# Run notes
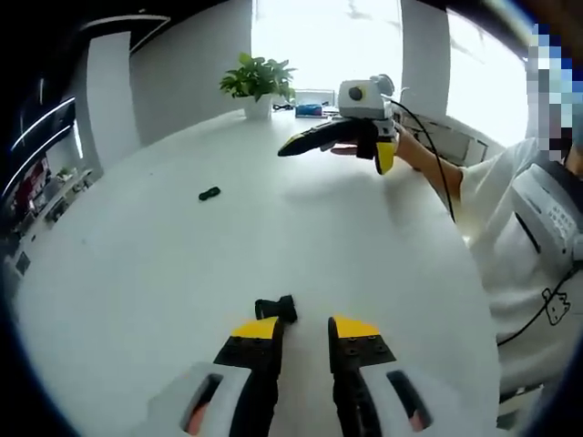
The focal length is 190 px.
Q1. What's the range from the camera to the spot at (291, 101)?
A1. 111.5 centimeters

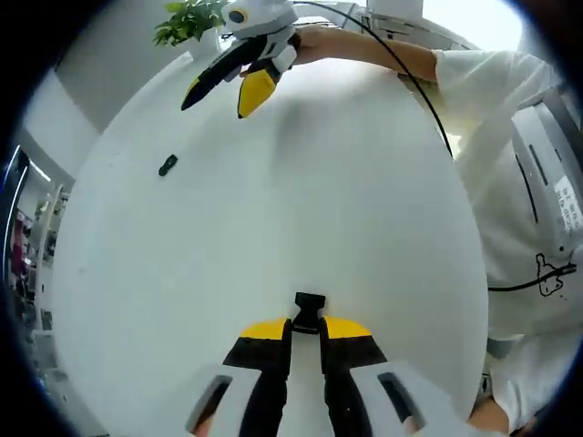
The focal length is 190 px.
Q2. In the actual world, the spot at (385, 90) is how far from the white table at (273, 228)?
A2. 27.4 centimeters

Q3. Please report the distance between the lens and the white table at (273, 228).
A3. 16.2 centimeters

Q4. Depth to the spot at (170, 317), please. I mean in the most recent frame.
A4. 14.3 centimeters

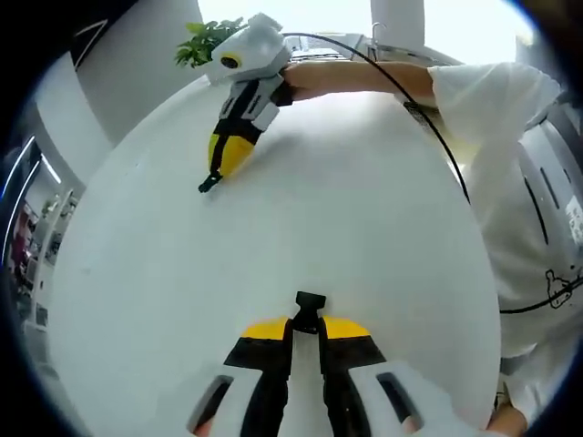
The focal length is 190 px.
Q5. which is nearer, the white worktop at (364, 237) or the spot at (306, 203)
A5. the white worktop at (364, 237)

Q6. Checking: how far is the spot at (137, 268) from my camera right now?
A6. 17.8 centimeters

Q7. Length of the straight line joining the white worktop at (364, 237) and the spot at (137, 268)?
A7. 27.1 centimeters

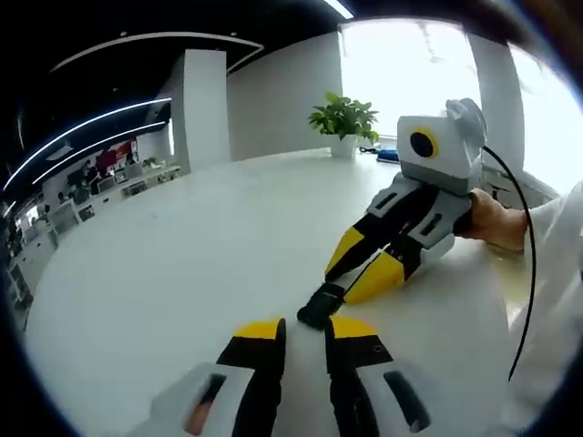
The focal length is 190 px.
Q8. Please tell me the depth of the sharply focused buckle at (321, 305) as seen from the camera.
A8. 13.3 centimeters

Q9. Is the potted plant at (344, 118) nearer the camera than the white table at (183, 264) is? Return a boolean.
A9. false

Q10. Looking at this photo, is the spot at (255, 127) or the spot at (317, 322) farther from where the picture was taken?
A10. the spot at (255, 127)

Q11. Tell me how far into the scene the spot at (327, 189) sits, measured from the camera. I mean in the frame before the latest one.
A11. 19.6 centimeters

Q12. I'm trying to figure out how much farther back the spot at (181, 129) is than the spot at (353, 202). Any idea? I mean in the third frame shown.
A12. 19.0 centimeters

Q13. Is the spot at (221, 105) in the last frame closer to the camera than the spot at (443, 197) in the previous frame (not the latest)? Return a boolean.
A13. false

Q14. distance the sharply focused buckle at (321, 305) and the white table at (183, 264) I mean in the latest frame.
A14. 17.1 centimeters

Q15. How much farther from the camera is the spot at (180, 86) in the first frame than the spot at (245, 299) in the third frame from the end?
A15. 115.6 centimeters

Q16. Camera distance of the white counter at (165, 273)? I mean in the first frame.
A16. 15.9 centimeters

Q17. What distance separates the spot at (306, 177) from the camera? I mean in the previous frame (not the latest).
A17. 20.9 centimeters

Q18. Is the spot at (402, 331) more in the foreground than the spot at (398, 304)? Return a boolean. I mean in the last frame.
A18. true

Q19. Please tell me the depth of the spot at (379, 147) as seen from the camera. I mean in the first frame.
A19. 23.2 centimeters

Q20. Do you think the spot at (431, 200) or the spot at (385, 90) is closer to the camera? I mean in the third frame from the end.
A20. the spot at (431, 200)

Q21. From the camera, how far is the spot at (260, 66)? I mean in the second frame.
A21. 13.4 centimeters

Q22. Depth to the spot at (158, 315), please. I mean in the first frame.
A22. 12.4 centimeters

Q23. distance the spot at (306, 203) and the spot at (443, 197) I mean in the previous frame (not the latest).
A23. 15.7 centimeters

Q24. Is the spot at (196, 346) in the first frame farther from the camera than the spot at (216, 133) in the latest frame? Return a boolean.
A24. false

